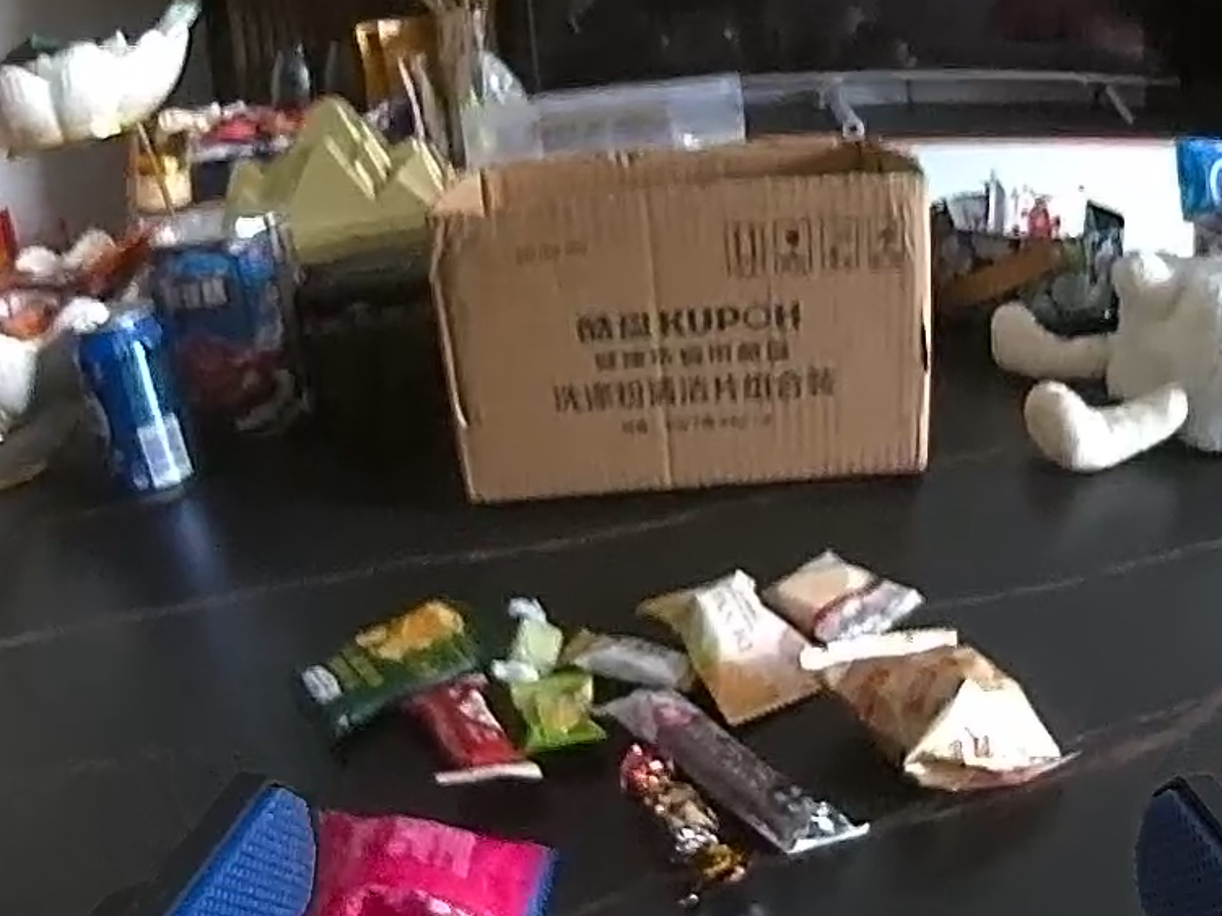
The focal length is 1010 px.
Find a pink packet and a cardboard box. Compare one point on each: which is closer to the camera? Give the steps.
Pink packet: at (415, 892), depth ~ 26.1 cm
Cardboard box: at (641, 319), depth ~ 46.0 cm
Comparison: 26.1 < 46.0
Closer: pink packet
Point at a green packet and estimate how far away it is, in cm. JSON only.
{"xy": [415, 649], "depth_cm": 38.8}
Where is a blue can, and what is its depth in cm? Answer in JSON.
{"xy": [126, 370], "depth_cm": 49.9}
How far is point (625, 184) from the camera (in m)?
0.570
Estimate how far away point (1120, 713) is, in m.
0.344
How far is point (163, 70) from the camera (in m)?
0.625
